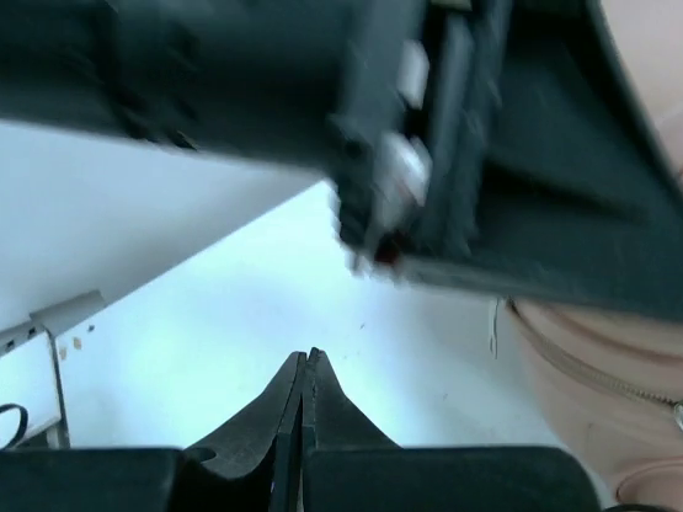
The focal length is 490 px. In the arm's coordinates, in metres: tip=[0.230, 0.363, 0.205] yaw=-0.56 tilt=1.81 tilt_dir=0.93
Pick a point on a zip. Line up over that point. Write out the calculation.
Zip: at (678, 405)
Spot straight below the gripper: below the picture
Offset right in the picture: about 0.125 m
Offset up in the picture: about 0.021 m
Picture right, in the arm's axes = (cos(yaw), sin(yaw)) = (cos(-0.56), sin(-0.56)) = (0.847, -0.531)
Picture up, in the arm's axes = (-sin(yaw), cos(yaw)) = (0.531, 0.847)
Move = offset right * picture right + offset up * picture up = 0.125 * (0.847, -0.531) + 0.021 * (0.531, 0.847) = (0.117, -0.049) m
New position = tip + move = (0.230, 0.363) + (0.117, -0.049) = (0.347, 0.314) m
Length of the move = sqrt(0.117^2 + (-0.049)^2) = 0.127 m
Already lined up (within 0.02 m)? 0.127 >= 0.02, so no
